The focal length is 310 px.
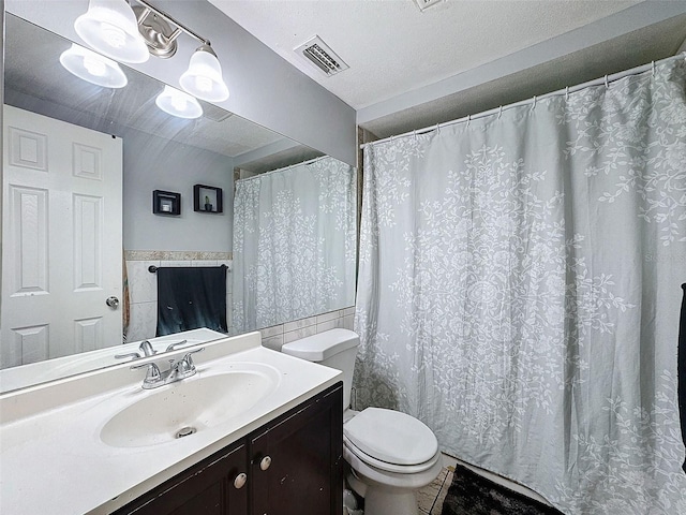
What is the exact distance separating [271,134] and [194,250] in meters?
0.67

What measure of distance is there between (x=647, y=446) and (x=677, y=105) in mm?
1387

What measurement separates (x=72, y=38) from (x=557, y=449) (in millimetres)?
2454

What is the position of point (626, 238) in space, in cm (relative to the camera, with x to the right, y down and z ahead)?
(120, -8, 132)

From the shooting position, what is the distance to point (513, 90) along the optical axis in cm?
167

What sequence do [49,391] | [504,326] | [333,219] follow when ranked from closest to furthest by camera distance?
[49,391] → [504,326] → [333,219]

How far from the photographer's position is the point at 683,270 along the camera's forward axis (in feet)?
4.00

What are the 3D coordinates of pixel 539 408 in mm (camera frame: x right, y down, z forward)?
(954, 730, 1509)

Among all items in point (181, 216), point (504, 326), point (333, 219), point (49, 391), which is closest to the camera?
point (49, 391)

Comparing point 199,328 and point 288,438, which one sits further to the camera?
point 199,328

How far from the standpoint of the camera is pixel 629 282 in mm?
1314

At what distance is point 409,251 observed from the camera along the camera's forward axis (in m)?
1.90

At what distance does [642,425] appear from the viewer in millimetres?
1298

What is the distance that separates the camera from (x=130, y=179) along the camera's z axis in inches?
43.8

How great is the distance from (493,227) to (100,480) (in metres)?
1.74

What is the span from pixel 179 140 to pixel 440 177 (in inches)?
52.6

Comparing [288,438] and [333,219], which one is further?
[333,219]

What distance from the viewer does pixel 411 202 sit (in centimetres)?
190

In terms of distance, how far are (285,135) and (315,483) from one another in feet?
4.86

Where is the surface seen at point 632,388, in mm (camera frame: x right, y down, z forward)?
(1214, 550, 1303)

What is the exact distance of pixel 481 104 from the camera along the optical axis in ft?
5.97

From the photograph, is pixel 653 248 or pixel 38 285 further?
pixel 653 248

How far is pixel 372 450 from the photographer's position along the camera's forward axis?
50.4 inches
